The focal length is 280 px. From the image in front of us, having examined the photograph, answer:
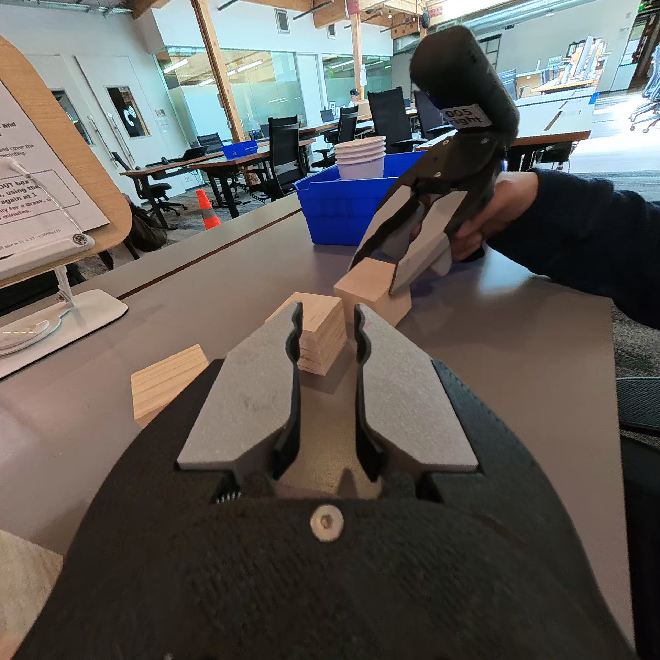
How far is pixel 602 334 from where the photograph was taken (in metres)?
0.233

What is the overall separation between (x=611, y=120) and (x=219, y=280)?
6729 mm

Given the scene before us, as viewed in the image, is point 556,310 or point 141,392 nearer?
point 141,392

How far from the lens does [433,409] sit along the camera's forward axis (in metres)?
0.076

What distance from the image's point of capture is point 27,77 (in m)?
0.298

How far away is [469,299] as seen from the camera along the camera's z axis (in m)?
0.301

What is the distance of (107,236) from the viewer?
340 millimetres

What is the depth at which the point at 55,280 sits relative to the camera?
4.741 feet

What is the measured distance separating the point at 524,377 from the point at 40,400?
17.42 inches

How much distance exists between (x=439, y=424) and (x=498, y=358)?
0.192m

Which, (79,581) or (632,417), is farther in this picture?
(632,417)

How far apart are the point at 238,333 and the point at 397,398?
10.57 inches

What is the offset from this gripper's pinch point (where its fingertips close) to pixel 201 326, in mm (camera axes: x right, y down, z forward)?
(-158, 10, 188)

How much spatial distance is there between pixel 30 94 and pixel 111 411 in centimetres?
35.6

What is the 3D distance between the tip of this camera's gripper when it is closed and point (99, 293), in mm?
499

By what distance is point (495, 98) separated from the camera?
213 millimetres

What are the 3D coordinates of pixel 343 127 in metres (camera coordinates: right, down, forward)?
(0.171, -2.490, 3.403)

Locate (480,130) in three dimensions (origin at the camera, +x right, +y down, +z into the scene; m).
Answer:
(0.131, -0.174, 0.241)

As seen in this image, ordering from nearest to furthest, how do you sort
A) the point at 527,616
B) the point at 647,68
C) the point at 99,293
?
the point at 527,616 → the point at 99,293 → the point at 647,68

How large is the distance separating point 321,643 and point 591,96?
4.156 meters

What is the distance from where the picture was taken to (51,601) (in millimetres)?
44

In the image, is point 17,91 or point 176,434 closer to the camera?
point 176,434

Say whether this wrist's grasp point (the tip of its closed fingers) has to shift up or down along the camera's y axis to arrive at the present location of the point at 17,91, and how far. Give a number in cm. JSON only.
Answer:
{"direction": "up", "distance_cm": 23.7}

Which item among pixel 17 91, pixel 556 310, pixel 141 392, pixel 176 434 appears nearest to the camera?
pixel 176 434

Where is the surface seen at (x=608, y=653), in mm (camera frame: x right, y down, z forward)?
(40, 46, 40)

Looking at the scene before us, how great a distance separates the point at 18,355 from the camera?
1.124ft

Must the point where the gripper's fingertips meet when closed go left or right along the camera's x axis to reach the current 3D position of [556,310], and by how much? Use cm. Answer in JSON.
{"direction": "right", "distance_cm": 21.7}
